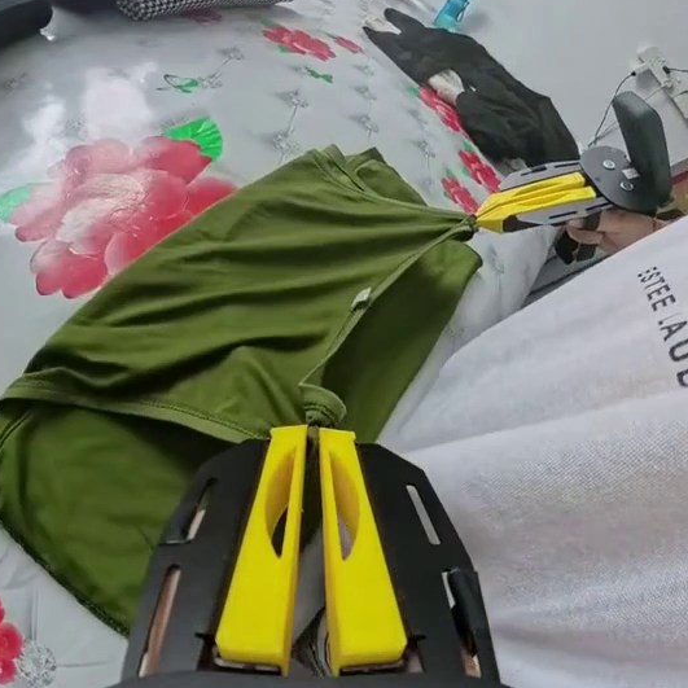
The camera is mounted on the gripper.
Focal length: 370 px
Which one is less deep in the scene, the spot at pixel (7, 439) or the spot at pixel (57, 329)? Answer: The spot at pixel (7, 439)
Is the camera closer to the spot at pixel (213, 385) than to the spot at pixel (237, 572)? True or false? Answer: False
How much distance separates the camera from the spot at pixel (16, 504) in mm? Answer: Approximately 149 mm
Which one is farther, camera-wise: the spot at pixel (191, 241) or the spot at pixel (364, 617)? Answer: The spot at pixel (191, 241)
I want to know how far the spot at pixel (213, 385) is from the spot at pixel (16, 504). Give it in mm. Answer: Approximately 155 mm
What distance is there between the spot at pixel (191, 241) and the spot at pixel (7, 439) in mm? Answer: Approximately 197 mm
